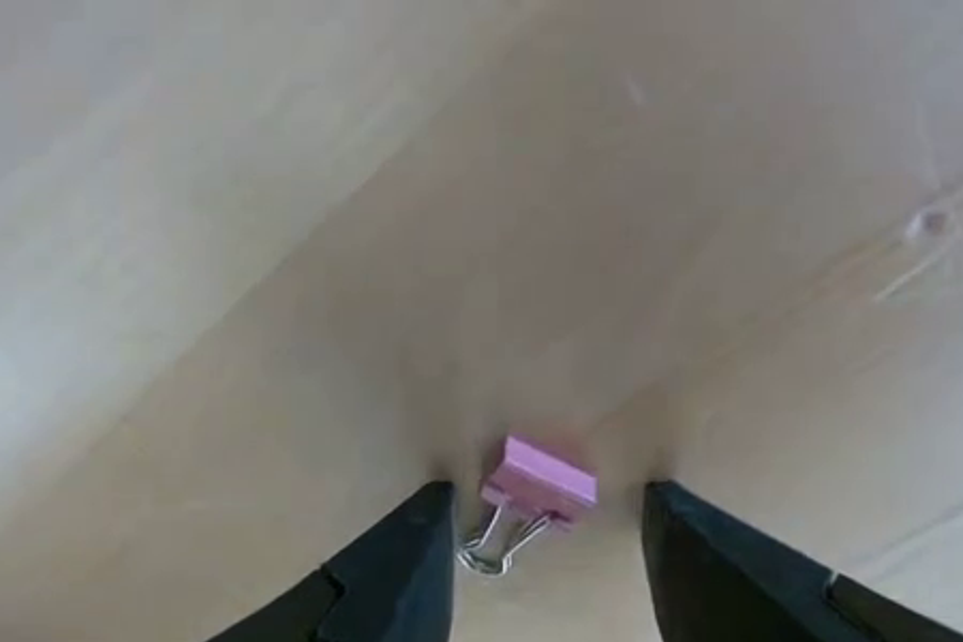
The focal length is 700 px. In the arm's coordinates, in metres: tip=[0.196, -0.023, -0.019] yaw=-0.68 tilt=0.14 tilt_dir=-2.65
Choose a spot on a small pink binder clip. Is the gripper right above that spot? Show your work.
Small pink binder clip: at (540, 482)
Going straight down, the gripper lands at: (532, 512)
Offset right in the image ≈ 0.002 m
Offset up in the image ≈ 0.008 m
Image right, in the arm's axes = (cos(yaw), sin(yaw)) = (cos(-0.68), sin(-0.68)) = (0.778, -0.629)
Image up, in the arm's axes = (-sin(yaw), cos(yaw)) = (0.629, 0.778)
Move = offset right × image right + offset up × image up = 0.002 × (0.778, -0.629) + 0.008 × (0.629, 0.778) = (0.007, 0.005) m
Target = tip + move = (0.196, -0.023) + (0.007, 0.005) = (0.203, -0.018) m
Length of the move = √(0.007² + 0.005²) = 0.009 m
Lined up (within 0.02 m)? 0.009 < 0.02, so yes
